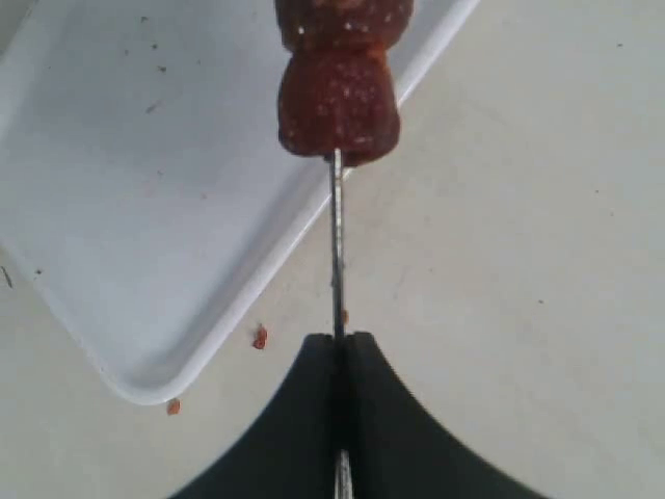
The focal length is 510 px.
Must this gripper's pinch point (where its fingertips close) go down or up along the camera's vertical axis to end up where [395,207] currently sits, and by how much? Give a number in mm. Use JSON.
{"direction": "up", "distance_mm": 42}

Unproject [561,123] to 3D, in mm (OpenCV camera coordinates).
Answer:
(76, -35, 169)

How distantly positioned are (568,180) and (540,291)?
0.037 m

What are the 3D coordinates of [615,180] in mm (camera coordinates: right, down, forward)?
(89, -15, 162)

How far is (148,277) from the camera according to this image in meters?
0.228

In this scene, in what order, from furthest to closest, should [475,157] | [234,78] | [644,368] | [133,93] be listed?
1. [133,93]
2. [234,78]
3. [475,157]
4. [644,368]

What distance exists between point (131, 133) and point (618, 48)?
19.8 centimetres

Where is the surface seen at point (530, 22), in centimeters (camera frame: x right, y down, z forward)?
(6.8, -7.0, 17.6)

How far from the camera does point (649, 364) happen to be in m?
0.155

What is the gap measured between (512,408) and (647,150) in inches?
3.61

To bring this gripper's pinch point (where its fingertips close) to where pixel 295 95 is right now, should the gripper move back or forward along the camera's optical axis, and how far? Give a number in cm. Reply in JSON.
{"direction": "back", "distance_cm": 1.9}

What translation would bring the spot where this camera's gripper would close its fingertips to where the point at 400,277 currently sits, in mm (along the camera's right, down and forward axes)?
(24, -16, 66)

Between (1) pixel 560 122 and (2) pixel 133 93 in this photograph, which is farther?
(2) pixel 133 93

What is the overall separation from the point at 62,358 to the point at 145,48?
151mm

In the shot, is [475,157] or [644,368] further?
[475,157]

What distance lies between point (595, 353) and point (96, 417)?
208 mm

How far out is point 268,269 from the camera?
0.648 feet

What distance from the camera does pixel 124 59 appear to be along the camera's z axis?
0.243 metres

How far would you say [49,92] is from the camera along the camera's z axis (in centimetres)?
26.1

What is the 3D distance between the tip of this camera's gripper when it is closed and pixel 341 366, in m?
0.017

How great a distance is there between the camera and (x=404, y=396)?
3.45 inches

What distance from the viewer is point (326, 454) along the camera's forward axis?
7.3 cm

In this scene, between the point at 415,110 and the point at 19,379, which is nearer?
the point at 415,110

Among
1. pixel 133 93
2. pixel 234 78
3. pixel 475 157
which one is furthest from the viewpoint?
pixel 133 93

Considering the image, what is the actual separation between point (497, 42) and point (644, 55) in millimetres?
45

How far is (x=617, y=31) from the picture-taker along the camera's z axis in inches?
6.50

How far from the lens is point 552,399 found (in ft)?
0.539
